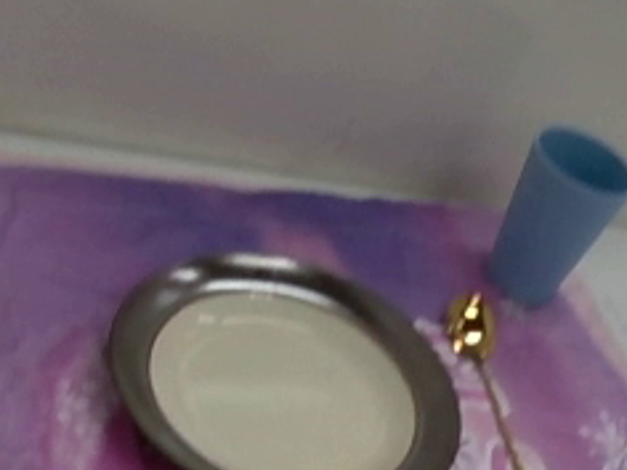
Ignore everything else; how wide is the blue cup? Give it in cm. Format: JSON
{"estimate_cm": 7.2}
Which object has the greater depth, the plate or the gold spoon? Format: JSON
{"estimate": "gold spoon"}
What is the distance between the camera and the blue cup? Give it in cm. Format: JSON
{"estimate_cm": 75.7}
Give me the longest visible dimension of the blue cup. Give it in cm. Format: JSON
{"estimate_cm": 13.9}
